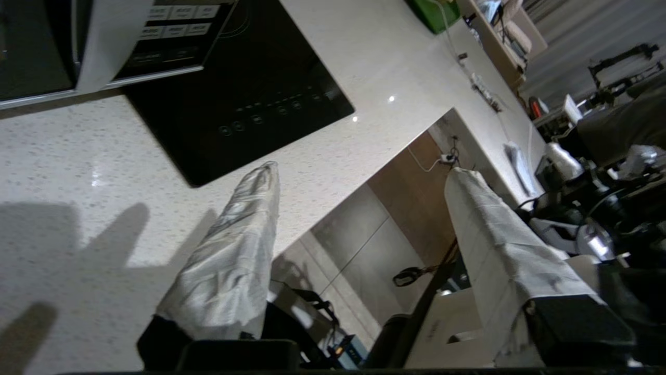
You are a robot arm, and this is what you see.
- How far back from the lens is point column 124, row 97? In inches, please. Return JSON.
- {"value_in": 12.3}
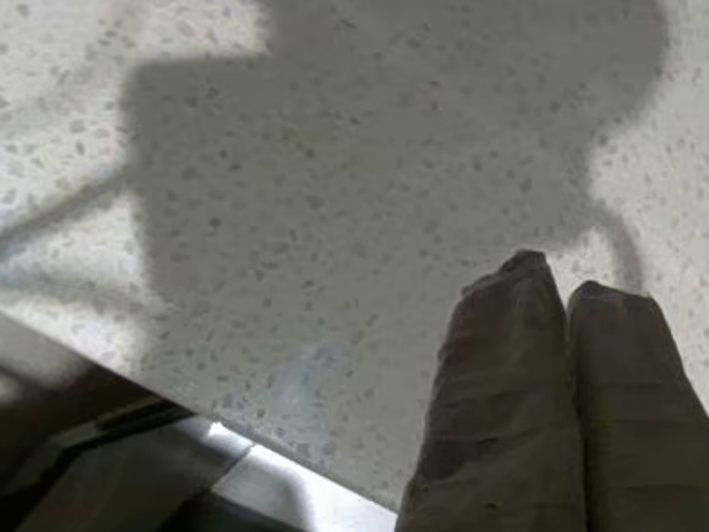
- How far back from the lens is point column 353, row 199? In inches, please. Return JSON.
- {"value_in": 12.9}
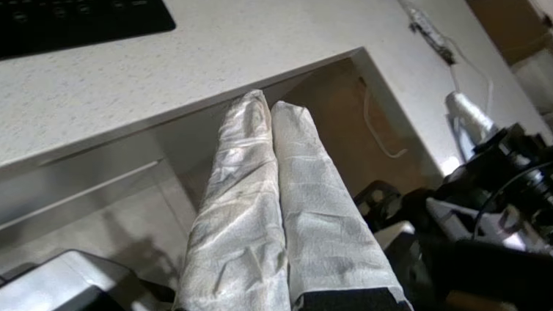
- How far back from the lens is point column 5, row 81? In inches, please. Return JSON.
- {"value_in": 16.8}
